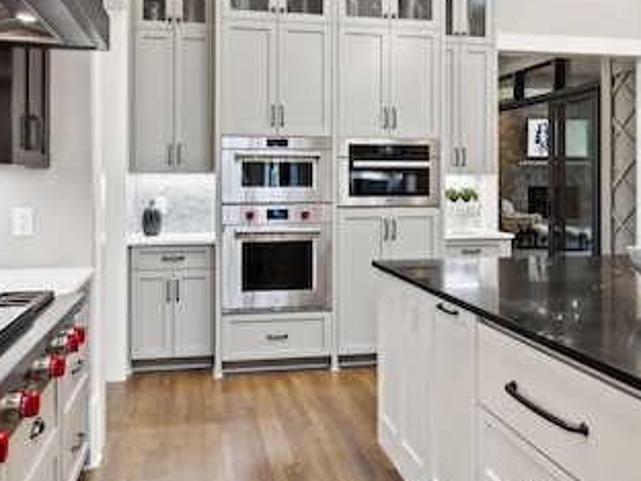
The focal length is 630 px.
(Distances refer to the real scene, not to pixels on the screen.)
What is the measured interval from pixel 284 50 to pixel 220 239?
4.25ft

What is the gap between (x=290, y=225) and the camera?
4.15m

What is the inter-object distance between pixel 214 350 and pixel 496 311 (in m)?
2.66

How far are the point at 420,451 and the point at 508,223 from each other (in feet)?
17.4

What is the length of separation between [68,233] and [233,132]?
1.59 m

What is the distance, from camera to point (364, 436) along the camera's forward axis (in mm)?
3223

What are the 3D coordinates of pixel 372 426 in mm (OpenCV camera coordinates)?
(263, 932, 3354)

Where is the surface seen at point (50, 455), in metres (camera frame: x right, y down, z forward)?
(-0.84, 0.65, 2.01)

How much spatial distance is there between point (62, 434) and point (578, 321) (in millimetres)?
1663

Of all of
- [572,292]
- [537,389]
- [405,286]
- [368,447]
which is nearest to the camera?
[537,389]

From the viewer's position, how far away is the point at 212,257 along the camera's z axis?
419 centimetres

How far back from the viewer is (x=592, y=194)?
6339 millimetres

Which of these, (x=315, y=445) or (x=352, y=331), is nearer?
(x=315, y=445)

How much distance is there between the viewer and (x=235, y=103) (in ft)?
13.1

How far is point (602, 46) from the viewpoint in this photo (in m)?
5.26

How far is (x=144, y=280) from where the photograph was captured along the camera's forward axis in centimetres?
410

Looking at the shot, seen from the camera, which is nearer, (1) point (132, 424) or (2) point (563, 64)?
(1) point (132, 424)

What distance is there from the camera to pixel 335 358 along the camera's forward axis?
4.32 meters

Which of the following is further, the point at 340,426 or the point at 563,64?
the point at 563,64

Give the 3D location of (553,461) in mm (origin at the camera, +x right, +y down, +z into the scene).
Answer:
(570, 534, 1636)

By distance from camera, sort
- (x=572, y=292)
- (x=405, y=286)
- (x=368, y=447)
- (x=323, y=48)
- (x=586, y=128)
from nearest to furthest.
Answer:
(x=572, y=292) < (x=405, y=286) < (x=368, y=447) < (x=323, y=48) < (x=586, y=128)

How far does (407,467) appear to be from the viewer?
8.69 ft

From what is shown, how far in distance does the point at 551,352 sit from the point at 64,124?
2.08 meters
